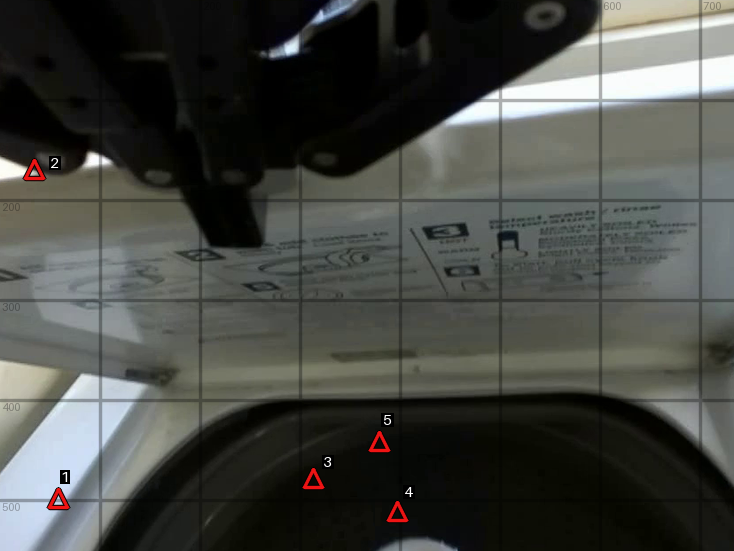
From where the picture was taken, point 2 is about 5 in away.
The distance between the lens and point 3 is 23 in.
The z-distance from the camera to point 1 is 19 in.
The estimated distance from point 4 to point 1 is 11 in.
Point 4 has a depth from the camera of 22 in.
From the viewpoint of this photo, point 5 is 25 in away.
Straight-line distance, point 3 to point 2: 20 in.
